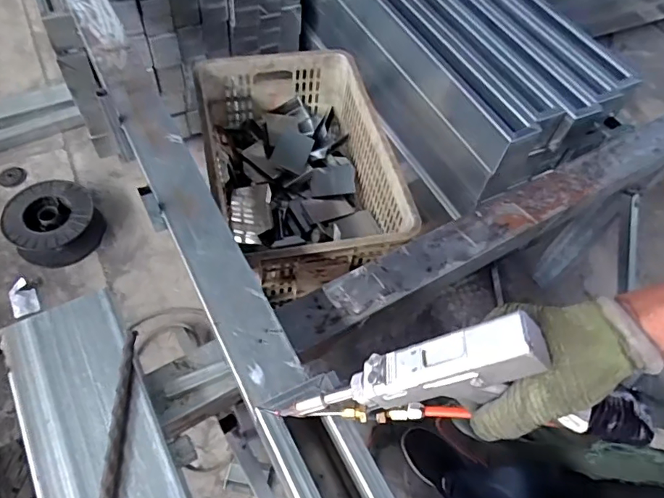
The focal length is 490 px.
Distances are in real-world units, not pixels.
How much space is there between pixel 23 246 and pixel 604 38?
2.542 meters

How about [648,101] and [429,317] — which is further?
[648,101]

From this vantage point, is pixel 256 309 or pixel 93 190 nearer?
pixel 256 309

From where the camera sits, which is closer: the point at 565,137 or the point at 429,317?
the point at 565,137

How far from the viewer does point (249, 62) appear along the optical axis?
106.0 cm

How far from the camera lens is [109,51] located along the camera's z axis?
0.882 meters

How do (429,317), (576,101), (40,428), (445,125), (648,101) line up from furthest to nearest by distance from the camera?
1. (648,101)
2. (429,317)
3. (445,125)
4. (576,101)
5. (40,428)

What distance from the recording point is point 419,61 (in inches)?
45.87

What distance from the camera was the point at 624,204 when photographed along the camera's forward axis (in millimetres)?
1253

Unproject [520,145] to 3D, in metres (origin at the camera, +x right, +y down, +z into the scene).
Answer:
(0.377, -0.207, 1.002)

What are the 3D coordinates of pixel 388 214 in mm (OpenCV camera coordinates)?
(113, -67, 982)

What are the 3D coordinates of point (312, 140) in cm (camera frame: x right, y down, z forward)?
(-4.7, -24.7, 112.9)

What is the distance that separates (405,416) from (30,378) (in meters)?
0.473

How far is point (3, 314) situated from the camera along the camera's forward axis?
1328 millimetres

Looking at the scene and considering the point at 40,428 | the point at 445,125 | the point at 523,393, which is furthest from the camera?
the point at 445,125

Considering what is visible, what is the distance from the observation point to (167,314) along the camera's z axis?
138.9cm

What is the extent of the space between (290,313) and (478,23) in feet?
2.804

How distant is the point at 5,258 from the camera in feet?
4.614

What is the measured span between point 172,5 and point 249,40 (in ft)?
0.768

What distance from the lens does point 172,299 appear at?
1411 mm

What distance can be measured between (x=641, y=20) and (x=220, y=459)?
8.412ft

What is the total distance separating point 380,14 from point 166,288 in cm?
94.6

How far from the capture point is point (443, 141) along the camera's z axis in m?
1.201
